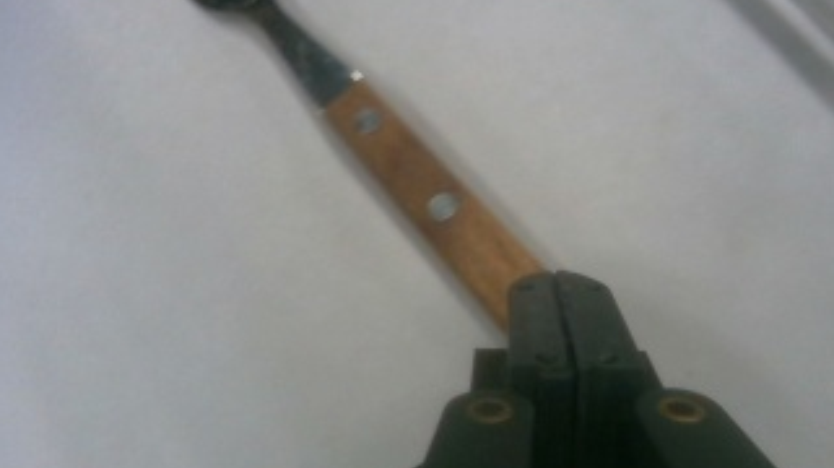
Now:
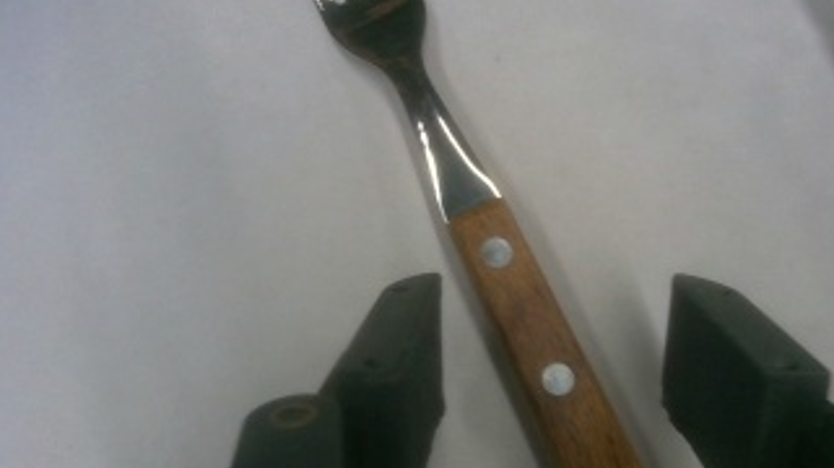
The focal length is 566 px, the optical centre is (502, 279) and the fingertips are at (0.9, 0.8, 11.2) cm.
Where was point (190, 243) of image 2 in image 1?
[116, 204]
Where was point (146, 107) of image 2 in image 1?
[52, 108]
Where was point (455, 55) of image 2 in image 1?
out of view
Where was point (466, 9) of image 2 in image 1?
out of view
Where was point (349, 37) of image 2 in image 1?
out of view
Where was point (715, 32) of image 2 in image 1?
out of view
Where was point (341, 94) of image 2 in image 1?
[217, 50]
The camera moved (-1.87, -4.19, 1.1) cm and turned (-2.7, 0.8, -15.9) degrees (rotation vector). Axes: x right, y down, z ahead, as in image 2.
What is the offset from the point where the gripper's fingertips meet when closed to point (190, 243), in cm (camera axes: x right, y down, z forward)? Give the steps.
In image 1: (116, 204)
Lens distortion: small
Without the rotation = (116, 204) rotated by (2.7, -0.8, 15.9) degrees = (140, 70)
Disparity in y = 70 − 243 = -173 px
Pixels from centre = 70 − 279 = -209 px
Depth = (focal length × move down − pixels from centre × move ahead) ÷ disparity = (566 × (-4.19) − (-209) × 1.1) ÷ (-173) = (-2371.54 − (-229.9)) ÷ (-173) = -2141.64 ÷ (-173) = 12.4 cm
Right of the camera = (x − centre x) × depth ÷ focal length = (190 − 502) × 12.4 ÷ 566 = -6.8 cm
Down from the camera = (y − centre y) × depth ÷ focal length = (243 − 279) × 12.4 ÷ 566 = -0.8 cm
Offset = (right, down, depth) − fingertips = (-6.8, -0.8, 12.4) − (0.9, 0.8, 11.2) = (-7.7, -1.6, 1.2) cm
Would the fingertips close on that exact spot? no
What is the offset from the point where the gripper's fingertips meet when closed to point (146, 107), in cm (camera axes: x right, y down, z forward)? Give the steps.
In image 1: (52, 108)
Lens distortion: small
Without the rotation = (52, 108) rotated by (2.7, -0.8, 15.9) degrees = (100, -46)
Disparity in y = -46 − 107 = -153 px
Pixels from centre = -46 − 279 = -325 px
Depth = (focal length × move down − pixels from centre × move ahead) ÷ disparity = (566 × (-4.19) − (-325) × 1.1) ÷ (-153) = (-2371.54 − (-357.5)) ÷ (-153) = -2014.04 ÷ (-153) = 13.2 cm
Right of the camera = (x − centre x) × depth ÷ focal length = (146 − 502) × 13.2 ÷ 566 = -8.3 cm
Down from the camera = (y − centre y) × depth ÷ focal length = (107 − 279) × 13.2 ÷ 566 = -4.0 cm
Offset = (right, down, depth) − fingertips = (-8.3, -4.0, 13.2) − (0.9, 0.8, 11.2) = (-9.2, -4.8, 2.0) cm
Would the fingertips close on that exact spot? no
